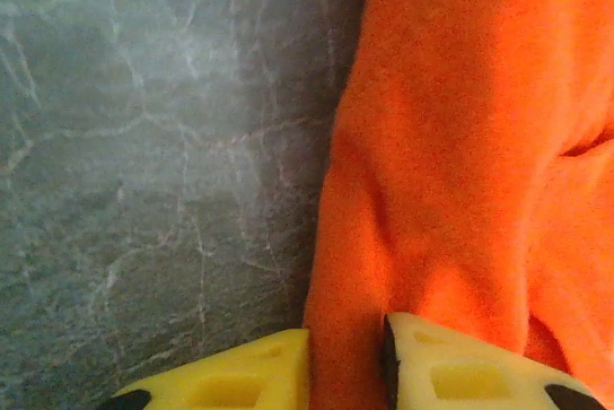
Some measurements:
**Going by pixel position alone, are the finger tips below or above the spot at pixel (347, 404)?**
Above.

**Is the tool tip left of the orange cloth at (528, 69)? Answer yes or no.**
Yes

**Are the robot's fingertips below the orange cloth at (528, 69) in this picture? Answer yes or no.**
Yes.

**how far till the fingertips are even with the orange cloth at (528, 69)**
2.5cm forward.

